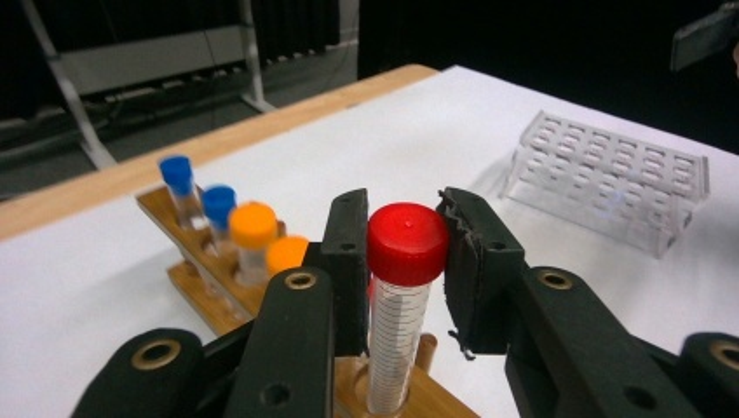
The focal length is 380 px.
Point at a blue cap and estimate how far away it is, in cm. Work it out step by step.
Location: (218, 195)
Edge pixels: (218, 185), (218, 227)
Size in the image = 227 − 185 = 42 px
Real size ≈ 2.1 cm
Distance = focal length × real size ÷ size in the image = 380 × 2.1 ÷ 42 = 19.0 cm
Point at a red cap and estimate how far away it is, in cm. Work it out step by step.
Location: (406, 234)
Edge pixels: (407, 204), (407, 286)
Size in the image = 286 − 204 = 82 px
Real size ≈ 2.1 cm
Distance = focal length × real size ÷ size in the image = 380 × 2.1 ÷ 82 = 9.7 cm
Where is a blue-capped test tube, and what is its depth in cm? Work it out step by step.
Location: (175, 168)
Edge pixels: (172, 156), (190, 228)
Size in the image = √((190 − 172)² + (228 − 156)²) = 74 px
Real size ≈ 4.4 cm
Distance = focal length × real size ÷ size in the image = 380 × 4.4 ÷ 74 = 22.6 cm
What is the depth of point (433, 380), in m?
0.160
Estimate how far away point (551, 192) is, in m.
0.374
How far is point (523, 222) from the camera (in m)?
0.375
